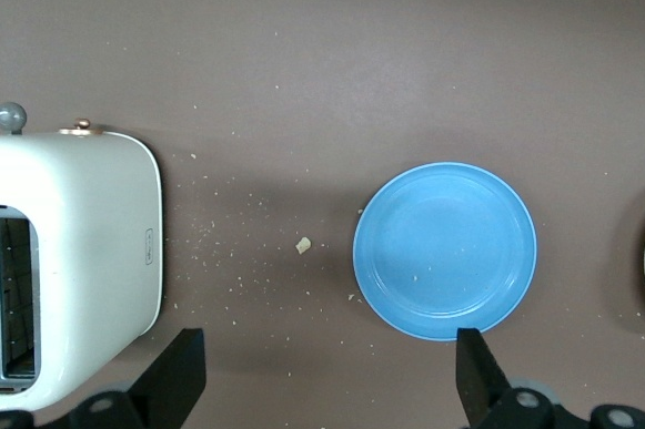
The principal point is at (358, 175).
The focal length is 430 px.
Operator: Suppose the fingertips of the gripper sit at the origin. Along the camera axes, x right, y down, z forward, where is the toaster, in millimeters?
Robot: (-213, -53, 177)
